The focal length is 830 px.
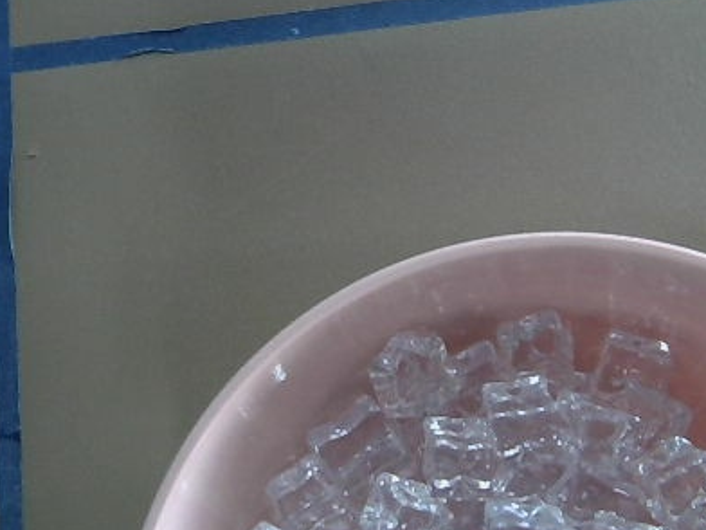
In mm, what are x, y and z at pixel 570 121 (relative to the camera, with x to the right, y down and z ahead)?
(77, -51, 293)

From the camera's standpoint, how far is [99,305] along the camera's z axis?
0.30 meters

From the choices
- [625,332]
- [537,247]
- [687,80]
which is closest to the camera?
[537,247]

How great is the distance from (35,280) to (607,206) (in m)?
0.21

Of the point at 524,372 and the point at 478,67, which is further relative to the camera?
the point at 478,67

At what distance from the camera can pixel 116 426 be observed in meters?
0.30

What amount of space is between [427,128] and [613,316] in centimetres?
10.4

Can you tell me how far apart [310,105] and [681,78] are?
13.1 cm

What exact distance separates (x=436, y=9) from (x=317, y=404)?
0.15m

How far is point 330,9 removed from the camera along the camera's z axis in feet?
1.00

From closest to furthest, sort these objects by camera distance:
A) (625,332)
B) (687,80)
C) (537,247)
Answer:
1. (537,247)
2. (625,332)
3. (687,80)

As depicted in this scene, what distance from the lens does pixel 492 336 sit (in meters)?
0.24

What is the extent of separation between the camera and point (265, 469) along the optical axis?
240mm

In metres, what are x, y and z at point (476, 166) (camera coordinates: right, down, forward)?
(0.044, -0.035, 0.295)

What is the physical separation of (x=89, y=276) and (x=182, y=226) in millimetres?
39

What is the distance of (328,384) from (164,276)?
0.309ft

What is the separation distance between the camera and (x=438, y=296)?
216 mm

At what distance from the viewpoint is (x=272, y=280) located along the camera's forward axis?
11.78 inches

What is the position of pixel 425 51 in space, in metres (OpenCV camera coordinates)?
(0.026, -0.077, 0.301)

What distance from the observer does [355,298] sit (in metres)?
0.19

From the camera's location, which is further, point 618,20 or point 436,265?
point 618,20

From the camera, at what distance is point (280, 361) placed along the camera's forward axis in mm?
199
